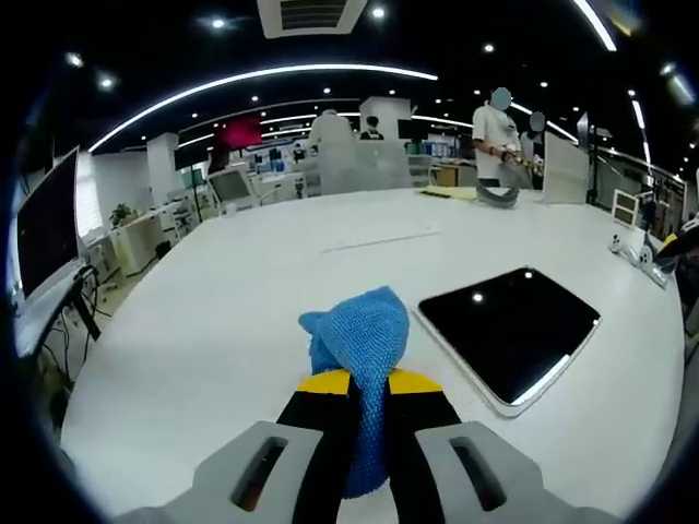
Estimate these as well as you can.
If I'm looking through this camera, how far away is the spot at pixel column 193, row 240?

58.3 cm

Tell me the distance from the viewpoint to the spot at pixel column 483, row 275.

30.5 cm

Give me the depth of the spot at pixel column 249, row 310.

26.7 cm

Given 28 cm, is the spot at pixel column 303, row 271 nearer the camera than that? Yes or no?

no

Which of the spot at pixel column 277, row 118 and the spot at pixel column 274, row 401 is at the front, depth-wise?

the spot at pixel column 274, row 401

